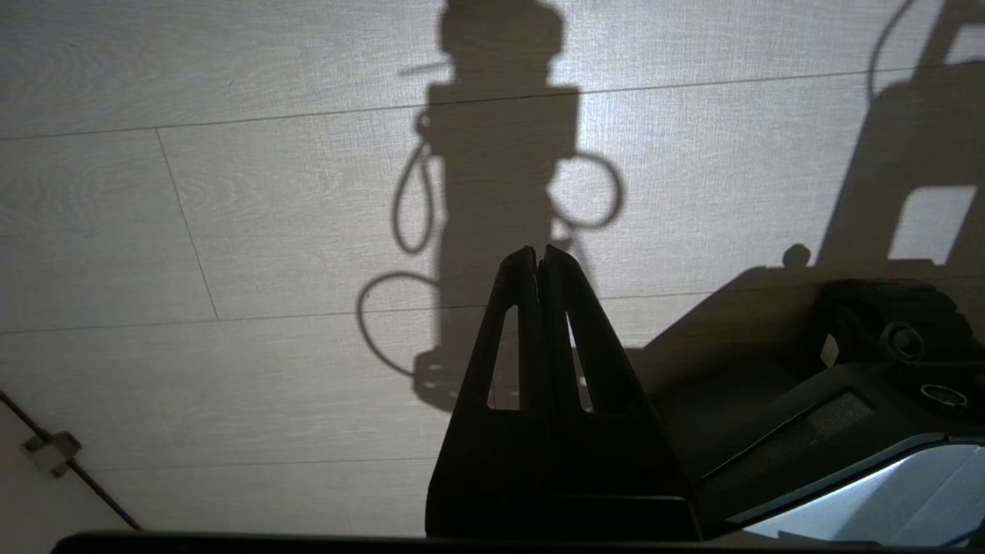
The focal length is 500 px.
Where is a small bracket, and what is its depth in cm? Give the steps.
Position in the image: (52, 451)
Edges: (39, 435), (69, 465)
Apparent span = √((69 − 39)² + (465 − 435)²) = 42 px
True span ≈ 4.8 cm
Distance = focal length × true span / apparent span = 500 × 4.8 / 42 = 57.1 cm
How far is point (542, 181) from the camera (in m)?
0.460
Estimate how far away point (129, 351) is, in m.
0.552
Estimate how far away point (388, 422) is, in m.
0.576
